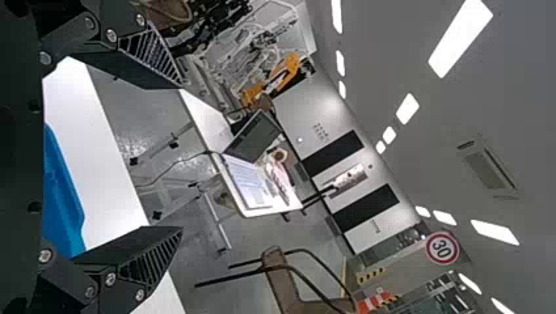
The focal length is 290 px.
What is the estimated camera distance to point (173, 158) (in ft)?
7.700

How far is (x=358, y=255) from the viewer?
844.9cm

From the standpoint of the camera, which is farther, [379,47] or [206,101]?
[379,47]

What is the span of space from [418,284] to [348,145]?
13.133 feet

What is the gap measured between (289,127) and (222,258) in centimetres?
657.8

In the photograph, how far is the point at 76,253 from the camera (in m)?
0.247

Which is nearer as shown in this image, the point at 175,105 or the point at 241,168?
the point at 241,168

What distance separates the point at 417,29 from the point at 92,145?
12.405 feet

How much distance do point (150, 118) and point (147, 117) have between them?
25mm

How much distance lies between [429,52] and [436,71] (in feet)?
0.807

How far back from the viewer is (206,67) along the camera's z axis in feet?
15.246

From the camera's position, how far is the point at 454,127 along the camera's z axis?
151.35 inches

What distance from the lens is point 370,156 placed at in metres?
8.350

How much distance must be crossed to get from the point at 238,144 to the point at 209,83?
11.731 feet

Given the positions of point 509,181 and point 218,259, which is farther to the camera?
point 509,181

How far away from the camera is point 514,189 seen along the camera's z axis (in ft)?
10.735

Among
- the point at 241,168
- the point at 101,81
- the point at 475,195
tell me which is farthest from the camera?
the point at 475,195

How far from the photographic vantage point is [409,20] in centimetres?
340.3

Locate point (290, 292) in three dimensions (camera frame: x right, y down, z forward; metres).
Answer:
(0.048, 0.834, 1.723)

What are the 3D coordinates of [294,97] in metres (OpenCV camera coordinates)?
(0.351, -1.727, 8.432)

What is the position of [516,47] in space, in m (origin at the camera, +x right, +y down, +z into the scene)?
(1.860, -0.863, 2.250)

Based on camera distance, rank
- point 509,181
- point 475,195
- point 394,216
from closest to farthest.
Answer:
point 509,181 < point 475,195 < point 394,216

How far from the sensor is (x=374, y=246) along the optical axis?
27.605ft
